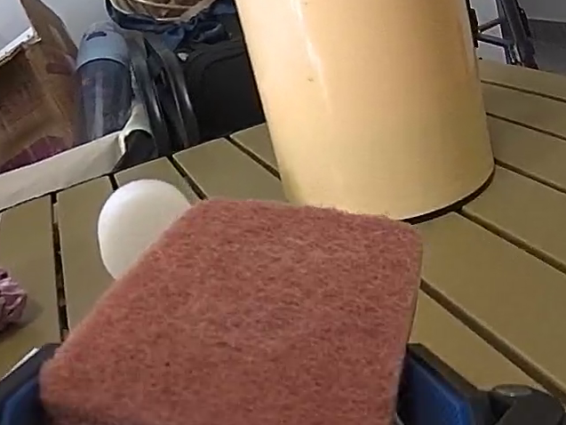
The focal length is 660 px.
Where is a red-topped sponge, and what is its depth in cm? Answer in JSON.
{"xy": [226, 388], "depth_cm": 11.0}
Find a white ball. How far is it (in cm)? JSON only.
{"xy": [132, 219], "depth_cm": 36.8}
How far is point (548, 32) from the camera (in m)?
2.495
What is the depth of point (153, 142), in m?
0.692
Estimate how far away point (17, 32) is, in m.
1.092
